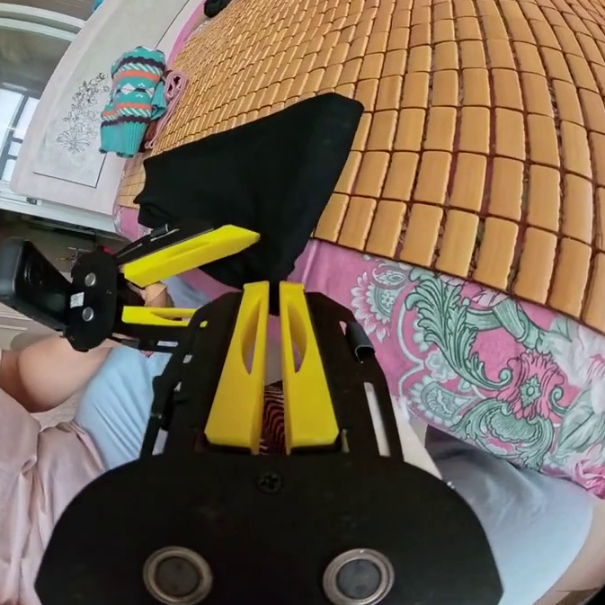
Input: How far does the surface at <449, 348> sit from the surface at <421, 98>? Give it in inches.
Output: I get 7.7 inches.
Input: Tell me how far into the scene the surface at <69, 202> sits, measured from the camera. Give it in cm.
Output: About 84.4 centimeters from the camera.
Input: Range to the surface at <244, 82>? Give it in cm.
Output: Close to 32.1 centimeters.
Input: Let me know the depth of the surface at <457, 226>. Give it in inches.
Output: About 5.8 inches from the camera.
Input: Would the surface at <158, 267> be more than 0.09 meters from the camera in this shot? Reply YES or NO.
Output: YES.
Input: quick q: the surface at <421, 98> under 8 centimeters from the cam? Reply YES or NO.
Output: NO.
